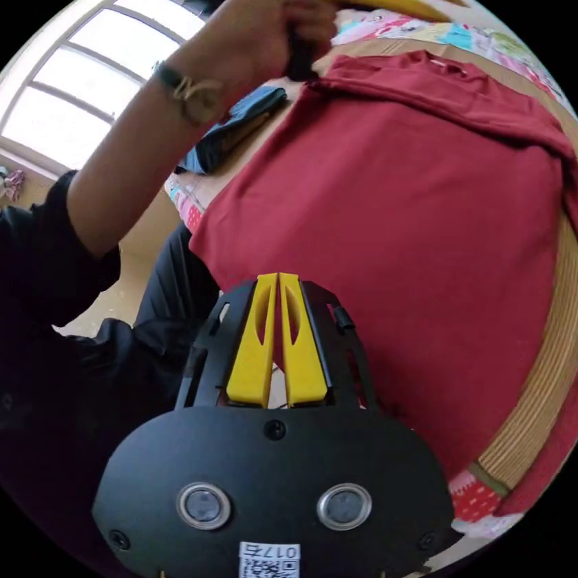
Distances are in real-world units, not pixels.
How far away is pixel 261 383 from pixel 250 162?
0.33 metres

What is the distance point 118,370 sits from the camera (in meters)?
0.19

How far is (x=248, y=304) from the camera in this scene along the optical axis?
0.311 ft

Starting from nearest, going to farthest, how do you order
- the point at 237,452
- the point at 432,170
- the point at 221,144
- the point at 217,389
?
the point at 237,452, the point at 217,389, the point at 432,170, the point at 221,144

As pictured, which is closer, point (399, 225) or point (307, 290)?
point (307, 290)

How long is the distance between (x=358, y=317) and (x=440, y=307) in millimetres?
67

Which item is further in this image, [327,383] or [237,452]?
[327,383]

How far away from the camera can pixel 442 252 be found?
131 mm

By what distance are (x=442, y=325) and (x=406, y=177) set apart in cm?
14.3

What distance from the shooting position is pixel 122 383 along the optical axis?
0.587ft

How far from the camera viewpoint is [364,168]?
18.5 cm

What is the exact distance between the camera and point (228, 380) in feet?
0.21

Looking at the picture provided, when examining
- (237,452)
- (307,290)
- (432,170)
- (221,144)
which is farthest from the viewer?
(221,144)

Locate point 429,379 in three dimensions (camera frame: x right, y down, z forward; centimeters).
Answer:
(10.7, 6.8, 11.7)

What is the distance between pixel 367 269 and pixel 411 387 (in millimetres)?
103

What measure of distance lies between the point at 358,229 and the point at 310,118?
9.45 inches

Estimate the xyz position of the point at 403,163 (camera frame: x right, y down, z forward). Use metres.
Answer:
(0.126, -0.131, 0.161)

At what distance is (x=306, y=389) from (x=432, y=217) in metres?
0.17

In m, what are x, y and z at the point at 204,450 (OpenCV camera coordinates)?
(-0.022, 0.043, 0.038)

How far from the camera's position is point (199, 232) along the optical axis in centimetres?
31.7

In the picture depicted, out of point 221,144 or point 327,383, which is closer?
point 327,383

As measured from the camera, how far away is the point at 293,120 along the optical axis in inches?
10.06

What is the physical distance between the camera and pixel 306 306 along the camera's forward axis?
97 millimetres
